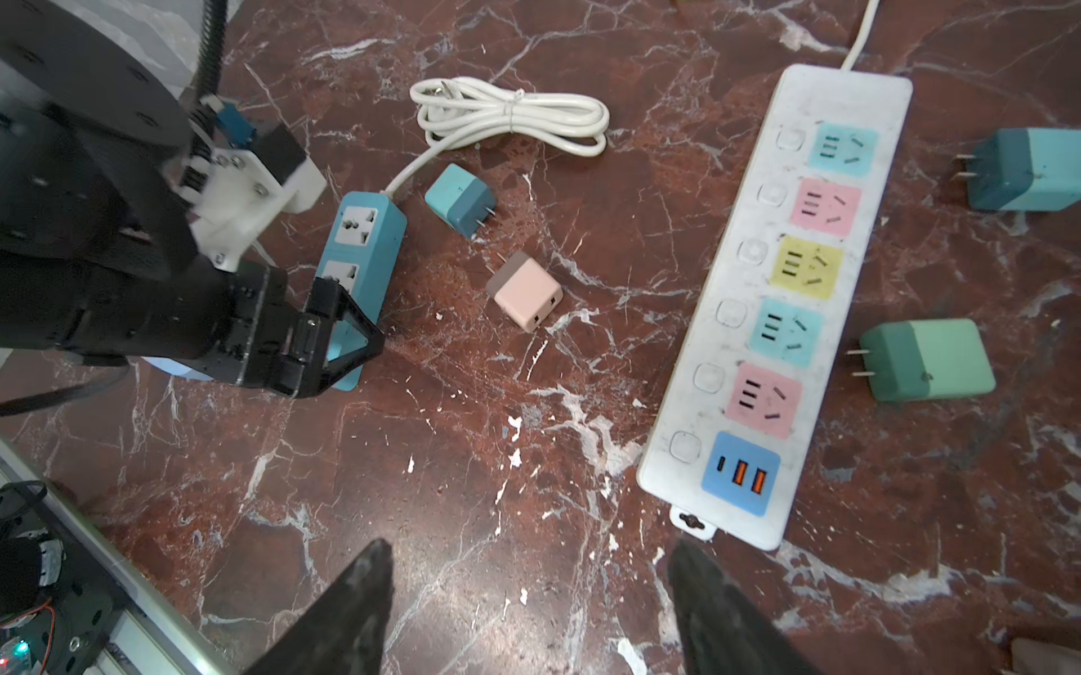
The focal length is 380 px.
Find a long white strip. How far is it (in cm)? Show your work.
Position in the image: (784, 274)
Edges: (701, 535), (837, 70)
Size in pixels = √((837 − 701)² + (535 − 70)²) = 484 px
Actual size ≈ 31.1 cm
Depth = focal length × actual size / size in pixels = 380 × 31.1 / 484 = 24.4 cm
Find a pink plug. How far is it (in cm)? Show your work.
Position in the image: (527, 293)
Edges: (500, 268), (549, 313)
Size in pixels = √((549 − 500)² + (313 − 268)²) = 67 px
Actual size ≈ 4.9 cm
Depth = focal length × actual size / size in pixels = 380 × 4.9 / 67 = 27.8 cm
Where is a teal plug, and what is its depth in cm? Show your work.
Position in the image: (459, 198)
Edges: (436, 180), (486, 219)
Size in pixels = √((486 − 436)² + (219 − 180)²) = 63 px
Actual size ≈ 5.3 cm
Depth = focal length × actual size / size in pixels = 380 × 5.3 / 63 = 32.0 cm
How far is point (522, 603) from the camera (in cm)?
25.3
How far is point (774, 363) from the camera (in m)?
0.228
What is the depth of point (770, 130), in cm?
26.6
